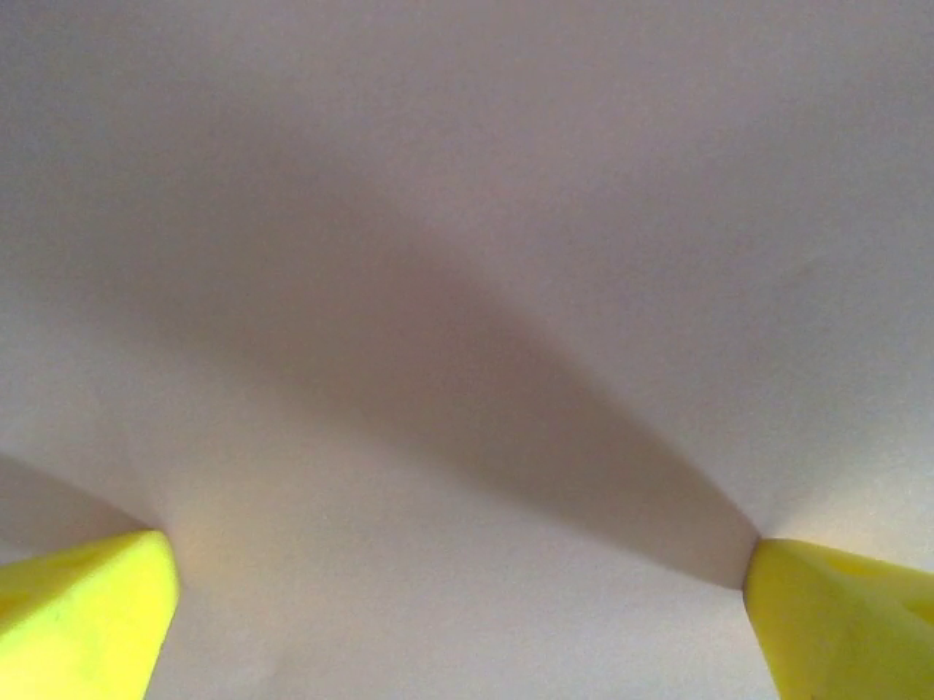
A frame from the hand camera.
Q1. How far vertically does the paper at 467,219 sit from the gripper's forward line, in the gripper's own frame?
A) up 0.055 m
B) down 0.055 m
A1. A)

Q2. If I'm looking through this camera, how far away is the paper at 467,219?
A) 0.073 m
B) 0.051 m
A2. A)

